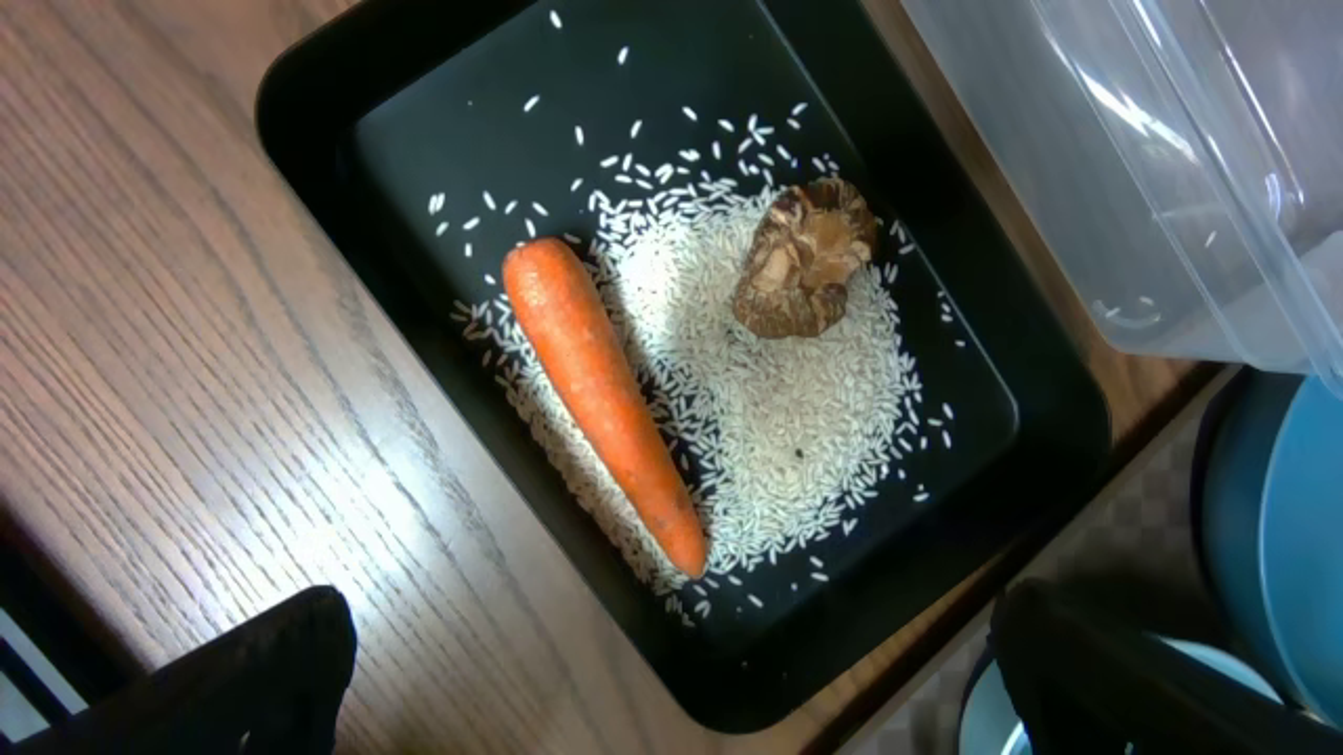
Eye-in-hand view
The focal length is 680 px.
For my lab report, what is the width of the carrot, in meters?
0.024

Please estimate the real-world length of the carrot, taking its longest visible dimension. (Unit: meters)
0.132

How far into the scene is the carrot, counting from the camera, in meters?
0.225

So how far away from us is the black tray in this picture, in meters?
0.245

